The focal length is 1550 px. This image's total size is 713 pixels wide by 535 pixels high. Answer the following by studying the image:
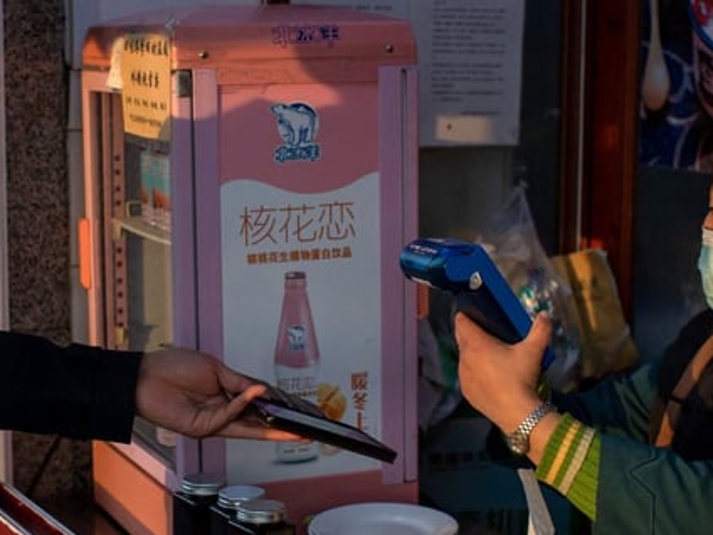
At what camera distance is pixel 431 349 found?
3234mm

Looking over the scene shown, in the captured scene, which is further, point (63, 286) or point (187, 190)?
point (63, 286)

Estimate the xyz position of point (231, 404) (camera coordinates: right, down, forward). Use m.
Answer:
(-0.19, 0.21, 2.39)

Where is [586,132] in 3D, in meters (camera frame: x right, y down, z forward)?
(0.53, -0.31, 3.65)

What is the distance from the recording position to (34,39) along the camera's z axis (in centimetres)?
323

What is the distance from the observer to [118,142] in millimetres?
3044

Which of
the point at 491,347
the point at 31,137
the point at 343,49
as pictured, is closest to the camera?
the point at 491,347

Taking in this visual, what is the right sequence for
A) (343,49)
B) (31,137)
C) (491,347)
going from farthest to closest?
(31,137), (343,49), (491,347)

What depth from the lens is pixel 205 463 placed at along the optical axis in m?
2.69

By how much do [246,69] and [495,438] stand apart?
1020 millimetres

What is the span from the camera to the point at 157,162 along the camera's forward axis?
9.07ft

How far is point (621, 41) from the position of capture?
3.54 m

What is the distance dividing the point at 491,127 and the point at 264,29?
1.23m

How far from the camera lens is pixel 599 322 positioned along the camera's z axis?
11.0 ft

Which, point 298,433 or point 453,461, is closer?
point 298,433

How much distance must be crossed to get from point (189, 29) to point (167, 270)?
0.51 meters

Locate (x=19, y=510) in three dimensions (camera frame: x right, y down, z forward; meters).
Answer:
(-0.71, 0.52, 3.24)

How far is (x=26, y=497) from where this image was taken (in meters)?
3.29

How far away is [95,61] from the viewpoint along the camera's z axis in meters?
3.05

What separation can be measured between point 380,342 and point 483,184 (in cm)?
107

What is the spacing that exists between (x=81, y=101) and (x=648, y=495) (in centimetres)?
157

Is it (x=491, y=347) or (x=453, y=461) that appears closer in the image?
(x=491, y=347)

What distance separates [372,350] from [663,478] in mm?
707
